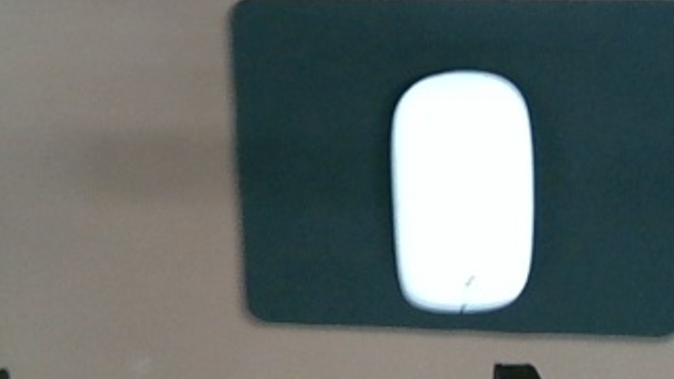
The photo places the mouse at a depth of 34.8 centimetres.
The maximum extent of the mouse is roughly 11.0 centimetres.
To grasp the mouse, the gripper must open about 6.0 centimetres.
